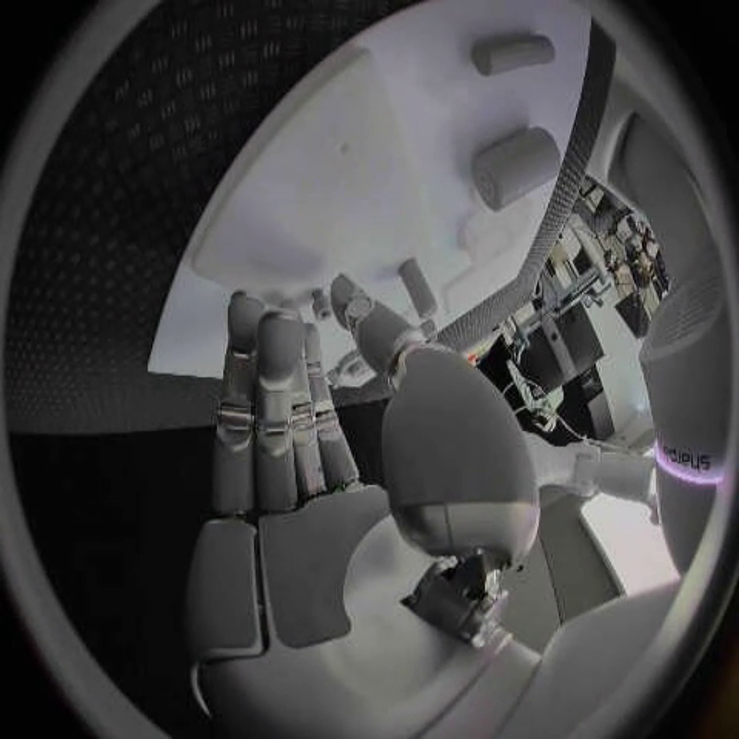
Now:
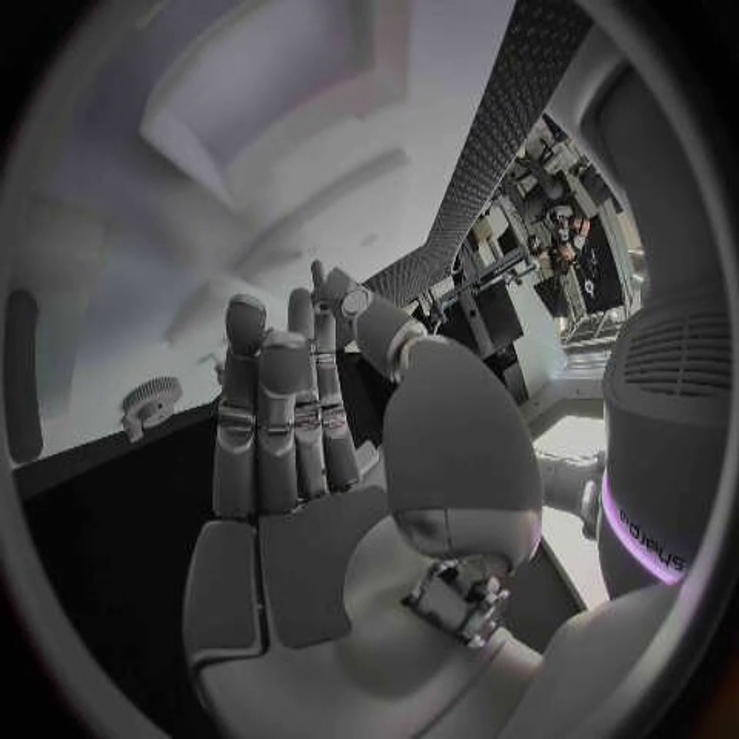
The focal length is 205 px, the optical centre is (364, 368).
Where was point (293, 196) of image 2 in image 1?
[477, 259]
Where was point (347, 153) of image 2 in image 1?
[498, 243]
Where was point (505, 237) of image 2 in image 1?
[580, 258]
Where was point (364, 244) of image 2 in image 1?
[491, 279]
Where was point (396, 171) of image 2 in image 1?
[512, 246]
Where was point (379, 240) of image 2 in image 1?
[497, 277]
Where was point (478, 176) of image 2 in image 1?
[548, 232]
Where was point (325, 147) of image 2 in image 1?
[493, 242]
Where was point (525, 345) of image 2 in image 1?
[609, 371]
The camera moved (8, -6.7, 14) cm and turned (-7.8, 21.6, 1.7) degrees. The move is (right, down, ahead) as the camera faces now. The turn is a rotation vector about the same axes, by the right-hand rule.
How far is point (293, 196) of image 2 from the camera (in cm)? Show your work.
Same point in image 1: (477, 259)
Lens distortion: too large to triangulate
Estimated depth ≈ 8.1 cm
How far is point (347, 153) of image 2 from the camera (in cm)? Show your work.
Same point in image 1: (498, 243)
Lens distortion: too large to triangulate
Estimated depth ≈ 7.4 cm
